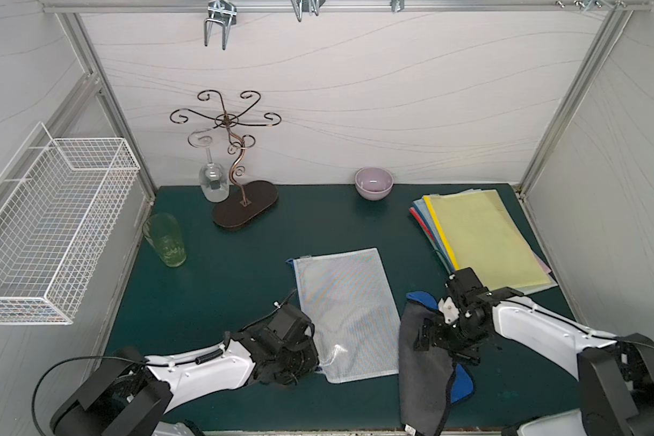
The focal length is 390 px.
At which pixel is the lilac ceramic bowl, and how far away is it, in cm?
(372, 184), 121.4 cm
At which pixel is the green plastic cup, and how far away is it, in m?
(168, 244), 1.013 m
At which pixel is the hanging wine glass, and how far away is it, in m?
(212, 185), 0.981 m
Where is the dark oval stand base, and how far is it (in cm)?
(246, 204), 118.5 cm
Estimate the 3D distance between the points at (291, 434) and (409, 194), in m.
0.731
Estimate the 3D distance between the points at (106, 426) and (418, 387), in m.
0.617
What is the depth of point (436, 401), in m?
0.825
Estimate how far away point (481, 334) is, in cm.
73.5
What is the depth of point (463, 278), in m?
0.758
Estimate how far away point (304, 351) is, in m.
0.792
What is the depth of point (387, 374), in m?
0.865
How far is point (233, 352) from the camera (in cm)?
59.9
